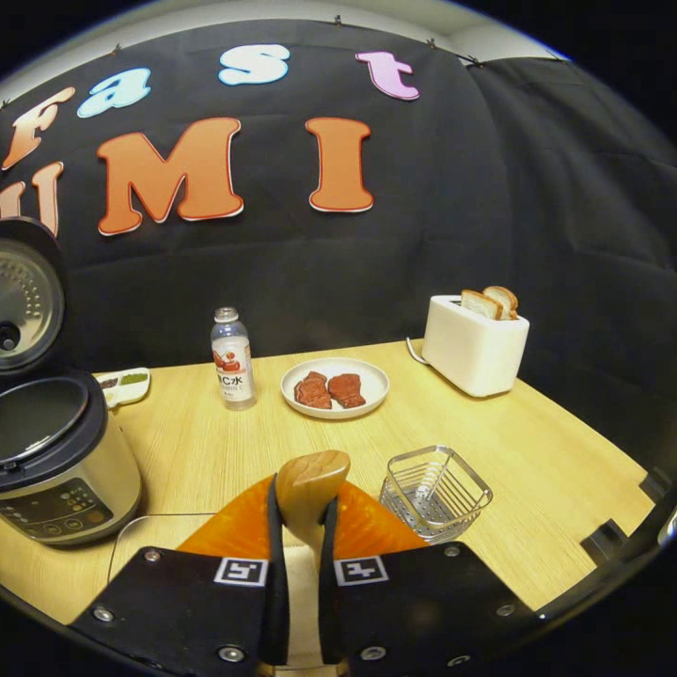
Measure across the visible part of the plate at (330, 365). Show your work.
True size ~ 20.0 cm
Edges: (281, 388), (388, 388)
Size in pixels = 388 - 281 = 107 px
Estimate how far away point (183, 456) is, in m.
0.40
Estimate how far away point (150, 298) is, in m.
0.67
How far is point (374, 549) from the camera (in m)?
0.08
